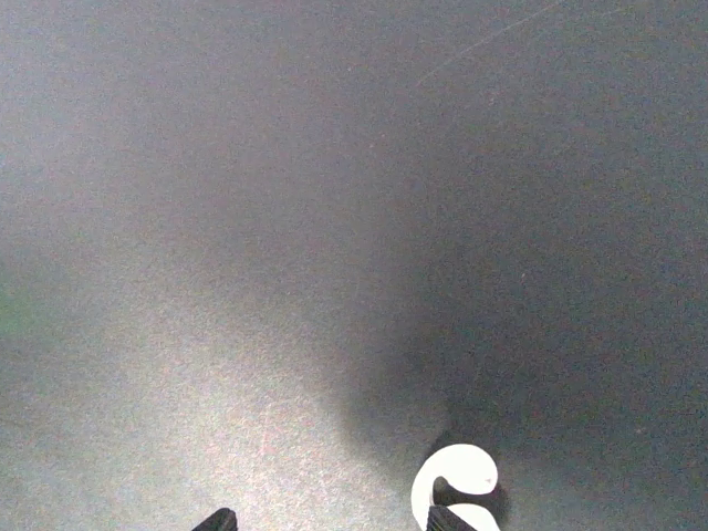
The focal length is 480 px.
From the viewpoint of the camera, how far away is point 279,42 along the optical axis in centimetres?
17.1

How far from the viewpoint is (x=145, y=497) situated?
0.529 ft

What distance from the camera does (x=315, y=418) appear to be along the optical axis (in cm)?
14.8

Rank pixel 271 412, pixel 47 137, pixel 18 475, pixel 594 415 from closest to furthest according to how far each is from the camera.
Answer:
pixel 594 415, pixel 271 412, pixel 18 475, pixel 47 137

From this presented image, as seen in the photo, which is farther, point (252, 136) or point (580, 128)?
point (252, 136)

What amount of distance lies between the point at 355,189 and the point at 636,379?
94 millimetres

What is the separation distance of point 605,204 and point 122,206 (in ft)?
0.544

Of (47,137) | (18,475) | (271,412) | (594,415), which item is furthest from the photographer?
(47,137)

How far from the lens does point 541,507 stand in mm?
128

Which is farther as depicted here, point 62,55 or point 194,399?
point 62,55

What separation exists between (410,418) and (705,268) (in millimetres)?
85

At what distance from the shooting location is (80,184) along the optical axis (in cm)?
19.0

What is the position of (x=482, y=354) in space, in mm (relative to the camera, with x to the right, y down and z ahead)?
(36, 25, 137)

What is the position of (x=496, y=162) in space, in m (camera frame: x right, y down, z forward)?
(0.041, -0.030, 0.144)

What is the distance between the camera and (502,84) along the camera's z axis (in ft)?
0.479

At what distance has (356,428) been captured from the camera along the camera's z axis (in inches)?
5.68

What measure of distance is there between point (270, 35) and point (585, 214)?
12.2cm

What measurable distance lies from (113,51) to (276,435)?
0.169 meters

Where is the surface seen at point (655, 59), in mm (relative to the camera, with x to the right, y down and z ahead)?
(82, -56, 135)

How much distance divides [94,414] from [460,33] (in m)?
0.184

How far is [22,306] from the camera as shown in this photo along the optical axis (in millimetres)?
190

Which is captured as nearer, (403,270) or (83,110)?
(403,270)

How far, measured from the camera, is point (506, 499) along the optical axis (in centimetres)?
13.1
